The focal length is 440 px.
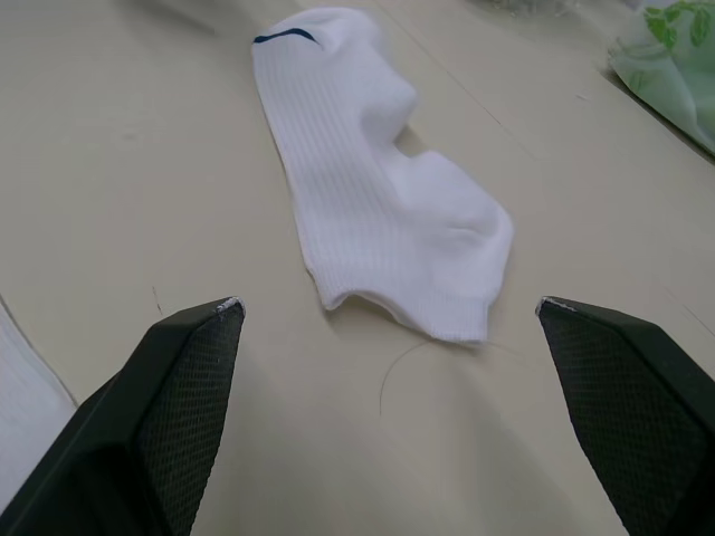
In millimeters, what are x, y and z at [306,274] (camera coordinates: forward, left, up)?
(157, 18, -2)

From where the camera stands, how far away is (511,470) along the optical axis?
134 millimetres

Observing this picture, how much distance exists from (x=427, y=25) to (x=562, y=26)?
0.18 meters

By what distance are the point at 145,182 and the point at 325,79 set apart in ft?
0.36

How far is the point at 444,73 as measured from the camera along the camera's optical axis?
0.925ft

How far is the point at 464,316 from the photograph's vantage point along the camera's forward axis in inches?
6.52

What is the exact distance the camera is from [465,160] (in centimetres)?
22.9

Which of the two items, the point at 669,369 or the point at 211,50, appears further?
the point at 211,50

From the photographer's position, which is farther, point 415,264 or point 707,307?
point 707,307

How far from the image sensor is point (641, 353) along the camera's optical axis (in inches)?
2.70

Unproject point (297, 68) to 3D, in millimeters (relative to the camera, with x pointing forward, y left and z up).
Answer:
(228, 31, 105)

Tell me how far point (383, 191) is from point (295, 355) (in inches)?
3.45

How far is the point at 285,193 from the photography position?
0.581ft

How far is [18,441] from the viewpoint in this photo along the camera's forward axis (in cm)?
10.3

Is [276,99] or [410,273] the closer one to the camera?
[410,273]

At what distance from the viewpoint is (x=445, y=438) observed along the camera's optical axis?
0.14 meters

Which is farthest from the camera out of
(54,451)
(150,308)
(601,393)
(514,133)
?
(514,133)

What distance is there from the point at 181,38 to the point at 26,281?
0.496 ft

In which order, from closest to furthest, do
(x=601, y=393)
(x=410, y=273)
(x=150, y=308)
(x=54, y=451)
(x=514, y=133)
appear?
(x=54, y=451) → (x=601, y=393) → (x=150, y=308) → (x=410, y=273) → (x=514, y=133)

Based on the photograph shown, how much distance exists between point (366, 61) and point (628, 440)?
0.21 metres

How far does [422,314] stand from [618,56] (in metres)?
0.34

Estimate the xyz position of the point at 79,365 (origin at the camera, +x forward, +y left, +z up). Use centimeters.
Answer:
(11.7, 7.5, -2.7)

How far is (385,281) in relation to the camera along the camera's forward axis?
0.17 meters
